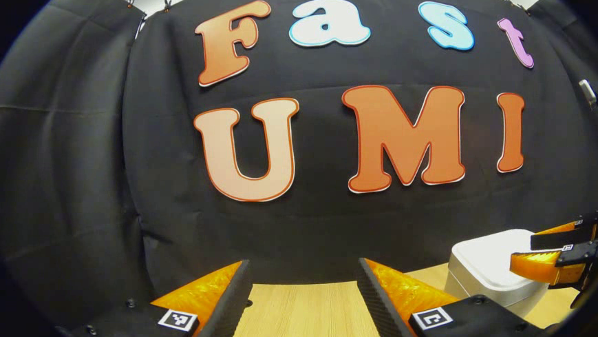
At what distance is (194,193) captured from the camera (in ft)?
2.01

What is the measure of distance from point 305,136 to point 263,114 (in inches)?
5.06

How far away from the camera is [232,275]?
117 millimetres

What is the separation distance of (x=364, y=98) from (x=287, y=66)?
22.7 cm

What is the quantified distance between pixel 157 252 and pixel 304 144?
0.63 m

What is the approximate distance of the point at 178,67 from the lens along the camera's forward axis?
1.868ft

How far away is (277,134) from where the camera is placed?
1.820 ft

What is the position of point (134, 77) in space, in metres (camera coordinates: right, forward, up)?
(-0.585, 0.557, 0.366)

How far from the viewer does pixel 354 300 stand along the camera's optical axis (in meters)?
0.58

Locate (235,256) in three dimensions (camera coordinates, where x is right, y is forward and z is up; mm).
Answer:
(-208, 642, -321)

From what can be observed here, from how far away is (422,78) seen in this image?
50.1 cm

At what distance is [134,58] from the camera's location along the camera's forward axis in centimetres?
55.4

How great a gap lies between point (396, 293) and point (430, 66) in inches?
26.11

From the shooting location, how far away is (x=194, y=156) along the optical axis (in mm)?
605

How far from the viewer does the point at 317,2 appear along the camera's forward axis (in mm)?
508

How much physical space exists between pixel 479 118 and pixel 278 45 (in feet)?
2.12

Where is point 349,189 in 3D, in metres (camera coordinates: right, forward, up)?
(0.134, 0.564, -0.062)

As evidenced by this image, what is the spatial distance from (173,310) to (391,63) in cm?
67.4
